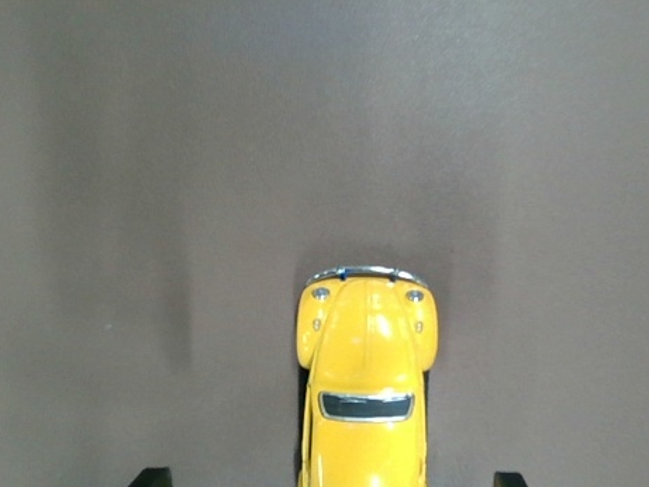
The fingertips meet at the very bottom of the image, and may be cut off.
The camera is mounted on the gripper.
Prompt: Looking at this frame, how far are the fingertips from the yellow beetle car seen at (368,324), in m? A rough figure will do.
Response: 0.05 m

